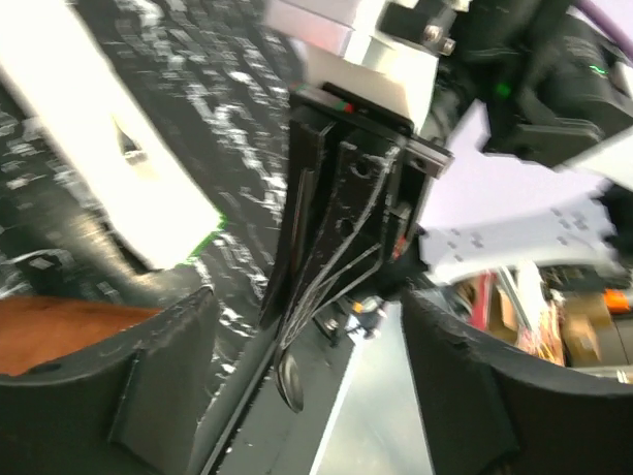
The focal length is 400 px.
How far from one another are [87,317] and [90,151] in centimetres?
14.4

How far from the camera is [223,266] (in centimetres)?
44.8

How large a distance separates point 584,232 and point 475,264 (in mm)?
113

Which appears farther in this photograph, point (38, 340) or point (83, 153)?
point (83, 153)

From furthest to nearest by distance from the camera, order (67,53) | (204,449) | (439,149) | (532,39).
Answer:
(204,449)
(67,53)
(532,39)
(439,149)

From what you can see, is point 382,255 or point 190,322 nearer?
point 190,322

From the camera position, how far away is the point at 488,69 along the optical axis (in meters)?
0.232

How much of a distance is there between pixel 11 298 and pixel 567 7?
372 mm

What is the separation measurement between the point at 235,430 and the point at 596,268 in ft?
1.333

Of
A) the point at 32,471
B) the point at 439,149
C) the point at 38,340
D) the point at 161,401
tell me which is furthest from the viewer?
the point at 38,340

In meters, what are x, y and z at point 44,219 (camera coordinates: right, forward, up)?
(-0.217, 0.318, 0.014)

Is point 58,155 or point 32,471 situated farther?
point 58,155

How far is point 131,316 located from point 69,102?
0.185 metres

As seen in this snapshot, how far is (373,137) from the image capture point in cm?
17.1

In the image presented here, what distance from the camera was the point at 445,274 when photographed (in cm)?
48.5

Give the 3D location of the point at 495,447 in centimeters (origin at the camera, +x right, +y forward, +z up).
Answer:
(3.1, 6.8, -3.6)

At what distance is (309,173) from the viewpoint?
190mm

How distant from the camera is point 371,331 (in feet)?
2.085

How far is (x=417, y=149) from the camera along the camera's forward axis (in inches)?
6.82

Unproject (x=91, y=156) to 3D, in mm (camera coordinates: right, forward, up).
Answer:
(-194, 345, 70)

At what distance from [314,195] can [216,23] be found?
45.1 cm

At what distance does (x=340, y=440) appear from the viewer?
0.526m

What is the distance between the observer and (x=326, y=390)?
52.2 cm
